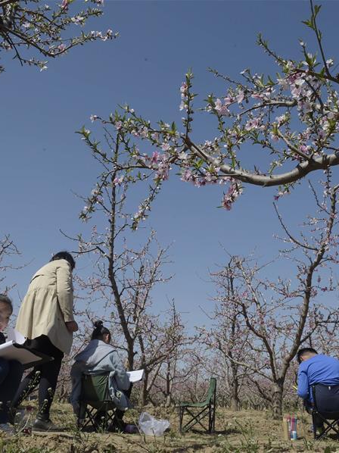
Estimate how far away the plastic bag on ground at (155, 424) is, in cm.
478.9
